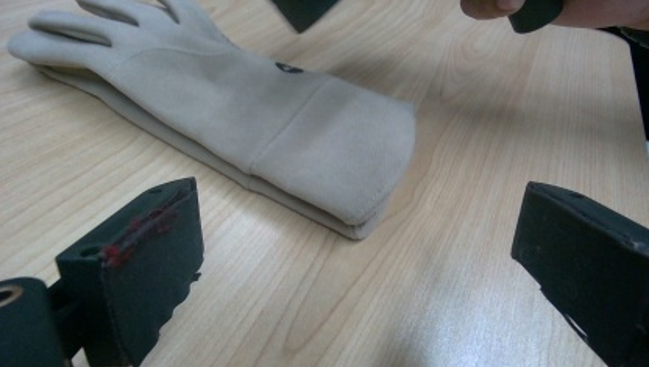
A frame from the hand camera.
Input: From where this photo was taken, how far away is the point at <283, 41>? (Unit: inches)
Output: 10.8 in
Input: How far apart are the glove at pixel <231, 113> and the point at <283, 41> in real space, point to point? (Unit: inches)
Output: 5.2 in
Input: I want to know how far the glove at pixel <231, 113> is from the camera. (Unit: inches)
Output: 6.7 in
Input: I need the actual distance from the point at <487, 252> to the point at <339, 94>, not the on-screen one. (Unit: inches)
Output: 4.1 in
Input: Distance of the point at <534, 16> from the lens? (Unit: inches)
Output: 7.0 in
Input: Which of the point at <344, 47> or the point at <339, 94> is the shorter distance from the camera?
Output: the point at <339, 94>
